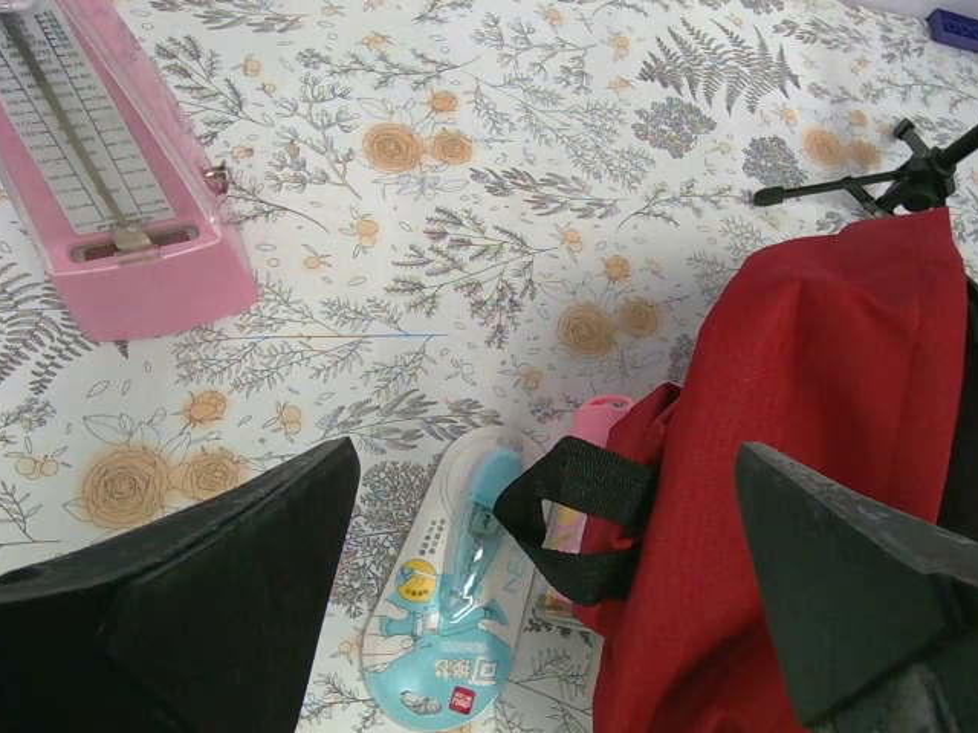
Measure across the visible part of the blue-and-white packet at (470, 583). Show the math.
Actual span ≈ 7.6 cm
Edges: (400, 552), (524, 608)
Span in the image = sqrt((524 - 400)^2 + (608 - 552)^2) = 136 px
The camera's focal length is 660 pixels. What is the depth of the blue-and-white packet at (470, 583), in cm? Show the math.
Depth = focal length * actual span / span in the image = 660 * 7.6 / 136 = 36.9 cm
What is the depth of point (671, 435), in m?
0.248
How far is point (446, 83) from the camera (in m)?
0.476
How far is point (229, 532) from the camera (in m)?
0.092
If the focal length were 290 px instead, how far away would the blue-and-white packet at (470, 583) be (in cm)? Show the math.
Depth = focal length * actual span / span in the image = 290 * 7.6 / 136 = 16.2 cm
